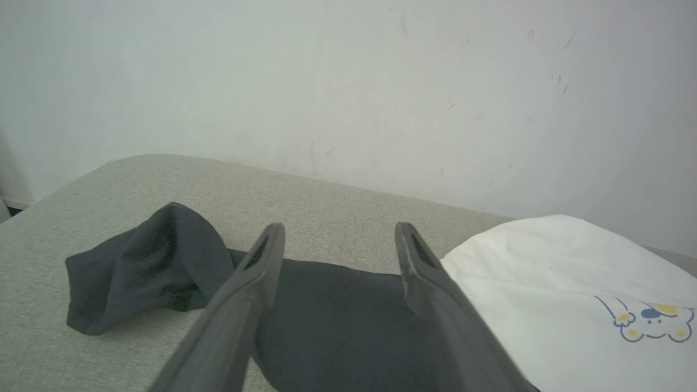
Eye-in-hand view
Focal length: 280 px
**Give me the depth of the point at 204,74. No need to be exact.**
Its depth is about 53 centimeters.

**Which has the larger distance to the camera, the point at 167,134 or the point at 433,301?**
Farther: the point at 167,134

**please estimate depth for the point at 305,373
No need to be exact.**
18 centimeters.

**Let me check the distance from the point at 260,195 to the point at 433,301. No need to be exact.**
Somewhere around 33 centimeters.

